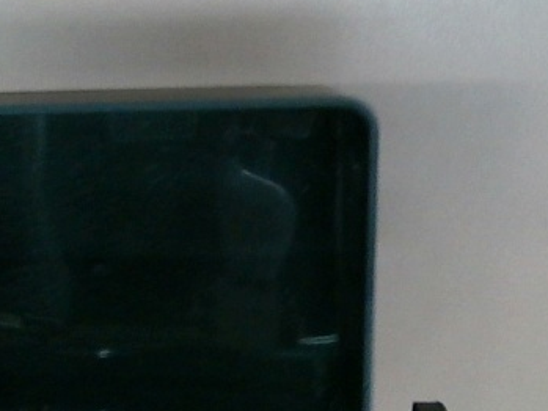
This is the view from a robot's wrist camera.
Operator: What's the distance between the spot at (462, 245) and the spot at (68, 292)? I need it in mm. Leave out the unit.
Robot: 246
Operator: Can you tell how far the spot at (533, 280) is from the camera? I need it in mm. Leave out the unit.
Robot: 372
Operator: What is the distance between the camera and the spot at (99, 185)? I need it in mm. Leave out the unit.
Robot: 361
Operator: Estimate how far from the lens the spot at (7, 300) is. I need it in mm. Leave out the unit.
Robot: 387
